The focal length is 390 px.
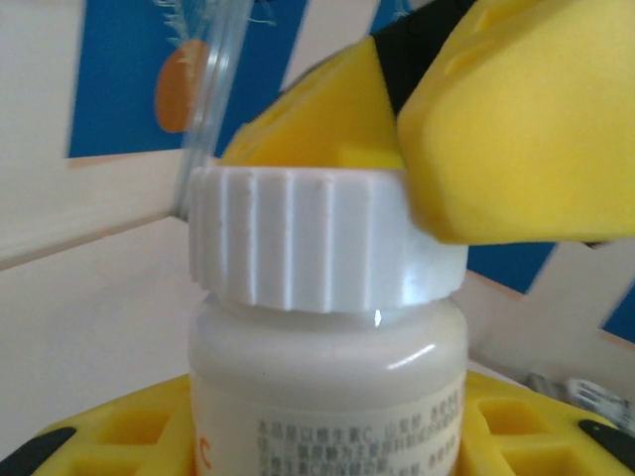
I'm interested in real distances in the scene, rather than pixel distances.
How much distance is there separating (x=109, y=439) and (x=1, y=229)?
1.721ft

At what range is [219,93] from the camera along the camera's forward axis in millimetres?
714

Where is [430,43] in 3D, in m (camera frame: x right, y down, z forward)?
(0.031, -0.054, 0.108)

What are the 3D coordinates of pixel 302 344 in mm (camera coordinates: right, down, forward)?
(-2, 14, 50)

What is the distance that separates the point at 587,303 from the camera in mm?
628

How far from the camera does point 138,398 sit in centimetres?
7.1

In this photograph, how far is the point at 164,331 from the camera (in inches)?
18.21

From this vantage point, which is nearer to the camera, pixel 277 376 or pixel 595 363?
pixel 277 376

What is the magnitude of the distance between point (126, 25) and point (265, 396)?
1.948 ft

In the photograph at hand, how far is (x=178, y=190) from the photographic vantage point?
2.521 feet

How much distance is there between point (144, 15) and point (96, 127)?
0.165m

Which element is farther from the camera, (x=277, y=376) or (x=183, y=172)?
(x=183, y=172)

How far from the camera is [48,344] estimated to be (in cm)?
38.7

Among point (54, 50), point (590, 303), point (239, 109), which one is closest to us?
point (54, 50)

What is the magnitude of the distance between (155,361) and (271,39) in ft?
1.811

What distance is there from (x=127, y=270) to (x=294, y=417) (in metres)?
0.563

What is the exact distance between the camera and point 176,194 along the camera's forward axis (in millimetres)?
770

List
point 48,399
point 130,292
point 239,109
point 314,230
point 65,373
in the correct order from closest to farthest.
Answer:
point 314,230 → point 48,399 → point 65,373 → point 130,292 → point 239,109

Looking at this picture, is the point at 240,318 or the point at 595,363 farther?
the point at 595,363

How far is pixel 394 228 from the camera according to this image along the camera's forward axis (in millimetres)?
47

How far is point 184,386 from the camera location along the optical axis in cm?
7.6

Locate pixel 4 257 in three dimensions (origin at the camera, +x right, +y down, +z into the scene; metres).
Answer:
(-0.387, 0.025, 0.476)

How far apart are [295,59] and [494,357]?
2.072 ft
